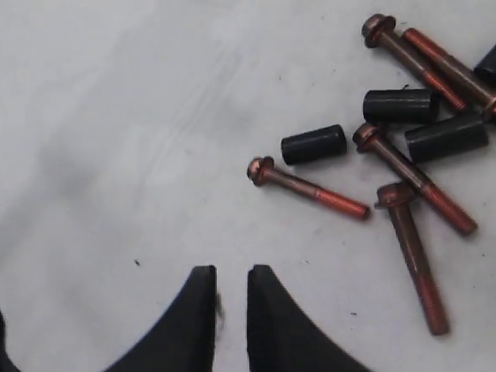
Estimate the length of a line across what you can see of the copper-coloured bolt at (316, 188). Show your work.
True size ≈ 8.1 cm
Edge pixels: (248, 166), (368, 205)
Size in pixels = √((368 − 248)² + (205 − 166)²) = 126 px
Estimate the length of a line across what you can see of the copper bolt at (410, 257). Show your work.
True size ≈ 7.4 cm
Edge pixels: (391, 185), (430, 331)
Size in pixels = √((430 − 391)² + (331 − 185)²) = 151 px
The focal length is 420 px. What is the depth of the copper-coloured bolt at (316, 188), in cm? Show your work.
Distance = focal length × true size ÷ size in pixels = 420 × 8.1 ÷ 126 = 27.0 cm
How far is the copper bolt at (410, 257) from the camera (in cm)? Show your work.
Distance = focal length × true size ÷ size in pixels = 420 × 7.4 ÷ 151 = 20.6 cm
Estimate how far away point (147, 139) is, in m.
0.345
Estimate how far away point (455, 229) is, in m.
0.214
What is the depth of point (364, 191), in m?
0.242
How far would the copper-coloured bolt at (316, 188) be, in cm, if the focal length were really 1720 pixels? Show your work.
Distance = focal length × true size ÷ size in pixels = 1720 × 8.1 ÷ 126 = 110.6 cm
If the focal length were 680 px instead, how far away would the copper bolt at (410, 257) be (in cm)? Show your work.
Distance = focal length × true size ÷ size in pixels = 680 × 7.4 ÷ 151 = 33.3 cm
